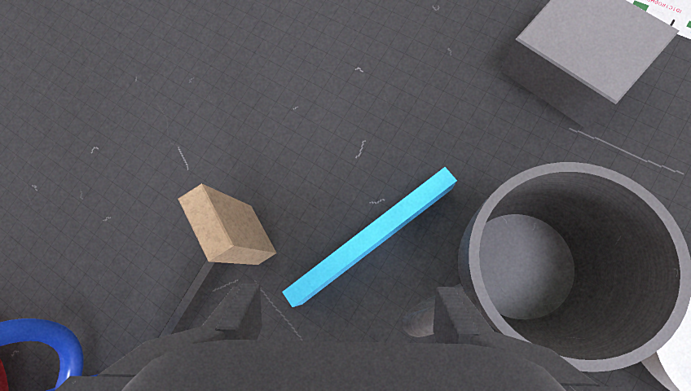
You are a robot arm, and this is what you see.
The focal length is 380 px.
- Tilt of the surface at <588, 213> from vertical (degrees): 5
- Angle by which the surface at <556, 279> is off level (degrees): 0
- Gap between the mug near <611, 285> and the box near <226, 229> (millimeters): 77
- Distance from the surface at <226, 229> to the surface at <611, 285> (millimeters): 168
